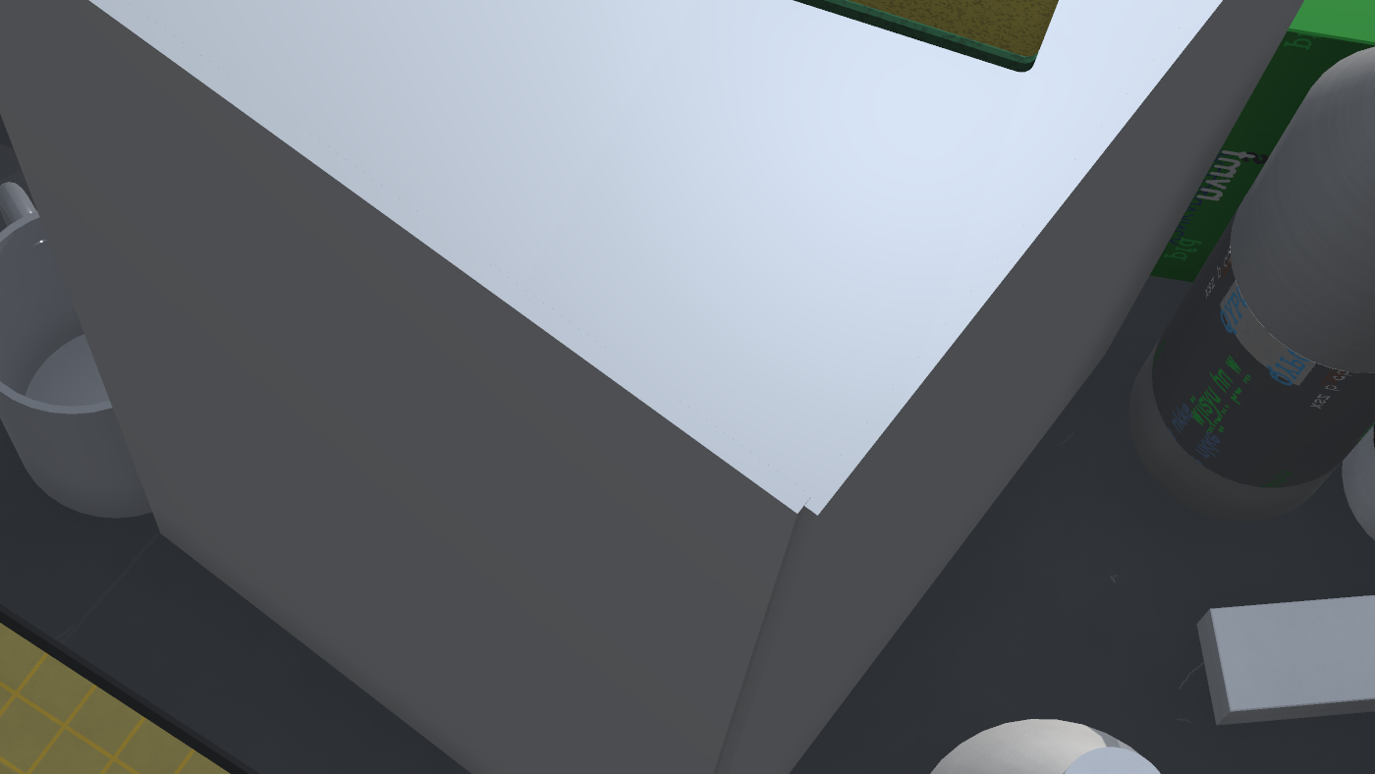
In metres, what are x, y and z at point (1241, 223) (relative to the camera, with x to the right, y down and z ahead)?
(0.196, -0.058, 0.867)

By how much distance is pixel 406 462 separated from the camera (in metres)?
0.67

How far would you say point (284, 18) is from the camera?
549mm

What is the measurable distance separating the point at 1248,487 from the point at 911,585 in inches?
6.52

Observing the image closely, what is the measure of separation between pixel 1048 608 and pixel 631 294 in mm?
496

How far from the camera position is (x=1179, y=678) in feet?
3.21

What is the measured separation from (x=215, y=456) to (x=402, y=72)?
29.4 cm

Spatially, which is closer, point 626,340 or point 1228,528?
point 626,340

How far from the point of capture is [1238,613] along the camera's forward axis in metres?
0.97

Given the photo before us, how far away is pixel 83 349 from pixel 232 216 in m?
0.42

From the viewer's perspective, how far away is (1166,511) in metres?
1.00

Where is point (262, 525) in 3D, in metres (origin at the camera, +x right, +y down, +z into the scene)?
(-0.146, 0.048, 0.843)

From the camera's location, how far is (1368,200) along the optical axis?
78.5 cm

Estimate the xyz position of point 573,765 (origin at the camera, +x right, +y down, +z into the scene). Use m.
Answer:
(-0.038, 0.127, 0.822)

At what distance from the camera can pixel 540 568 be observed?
664 mm

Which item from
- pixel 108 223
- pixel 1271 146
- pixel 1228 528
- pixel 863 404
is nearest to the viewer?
pixel 863 404

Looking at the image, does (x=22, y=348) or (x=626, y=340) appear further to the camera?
(x=22, y=348)

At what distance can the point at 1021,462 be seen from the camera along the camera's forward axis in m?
1.00

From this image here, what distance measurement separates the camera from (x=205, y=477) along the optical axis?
84.3 cm

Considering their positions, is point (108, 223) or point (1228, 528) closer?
point (108, 223)

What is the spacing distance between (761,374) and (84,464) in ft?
1.52

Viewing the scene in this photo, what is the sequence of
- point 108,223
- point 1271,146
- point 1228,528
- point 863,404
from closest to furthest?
point 863,404 → point 108,223 → point 1271,146 → point 1228,528

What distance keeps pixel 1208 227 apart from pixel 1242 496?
11.1cm
